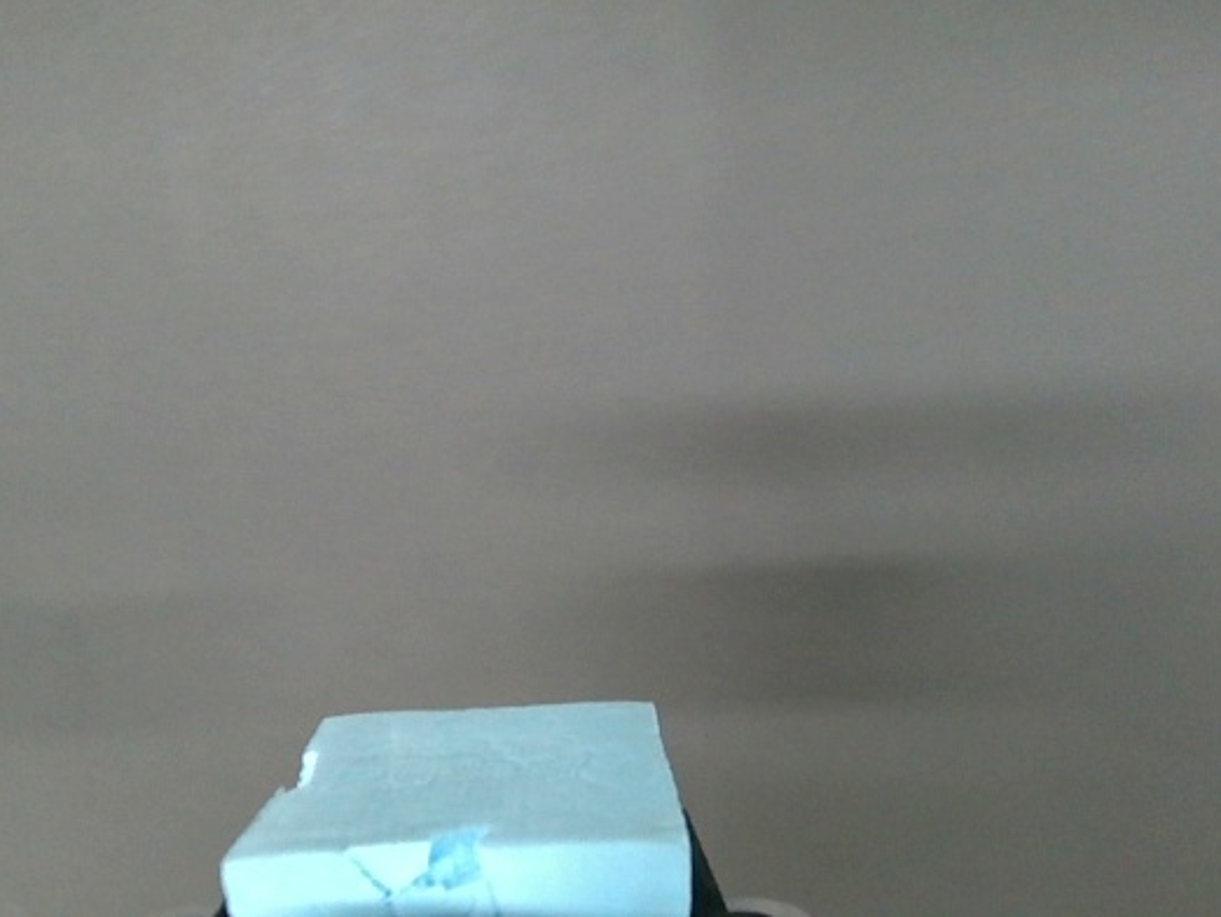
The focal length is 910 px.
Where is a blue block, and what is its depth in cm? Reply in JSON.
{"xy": [459, 906], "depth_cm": 11.7}
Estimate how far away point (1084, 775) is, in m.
0.428
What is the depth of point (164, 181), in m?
0.369
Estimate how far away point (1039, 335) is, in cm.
36.5
